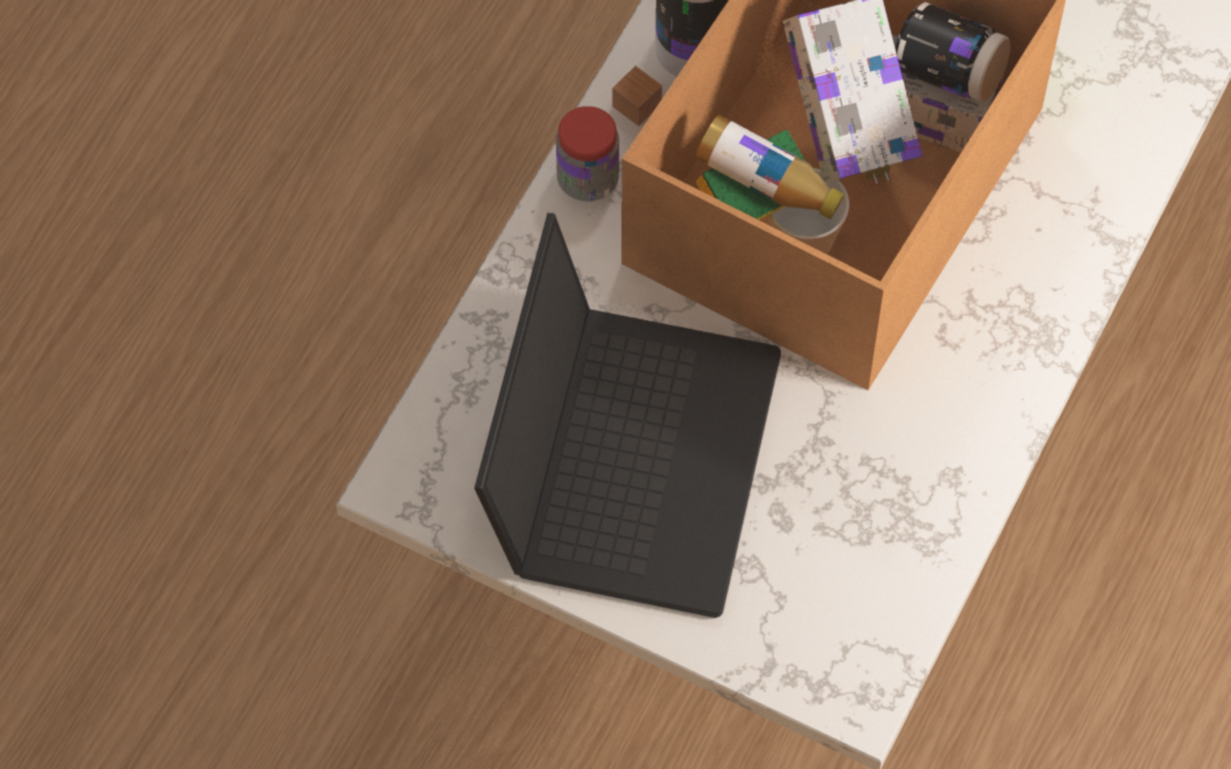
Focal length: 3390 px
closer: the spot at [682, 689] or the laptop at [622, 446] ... the laptop at [622, 446]
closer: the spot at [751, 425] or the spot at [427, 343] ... the spot at [751, 425]
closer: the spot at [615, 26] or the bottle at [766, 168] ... the bottle at [766, 168]
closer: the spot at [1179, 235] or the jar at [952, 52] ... the jar at [952, 52]
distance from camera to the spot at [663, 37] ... 3.7 m
